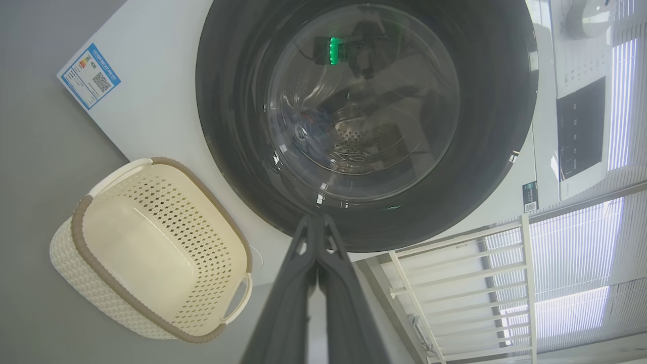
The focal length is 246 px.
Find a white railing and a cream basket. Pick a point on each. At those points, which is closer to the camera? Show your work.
White railing: at (455, 282), depth ≈ 157.4 cm
Cream basket: at (101, 298), depth ≈ 30.4 cm
Compare the depths: 30.4 < 157.4
Closer: cream basket
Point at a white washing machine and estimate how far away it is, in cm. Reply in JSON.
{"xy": [151, 117], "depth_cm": 42.2}
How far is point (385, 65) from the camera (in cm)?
36.2
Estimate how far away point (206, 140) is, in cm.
38.7
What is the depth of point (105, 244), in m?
0.405
